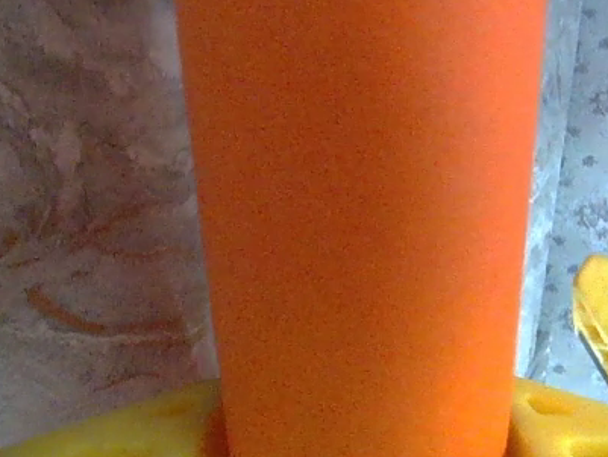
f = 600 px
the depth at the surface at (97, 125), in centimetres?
Approx. 11.9 centimetres.
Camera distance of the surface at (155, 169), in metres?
Approx. 0.133 metres.
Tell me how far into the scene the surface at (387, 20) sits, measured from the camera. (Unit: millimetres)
Approx. 42 millimetres.
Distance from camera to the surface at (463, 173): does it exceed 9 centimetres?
No.
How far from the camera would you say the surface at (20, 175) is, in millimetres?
Approx. 108 millimetres.
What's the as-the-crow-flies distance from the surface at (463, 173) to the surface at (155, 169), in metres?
Approx. 0.097 metres.
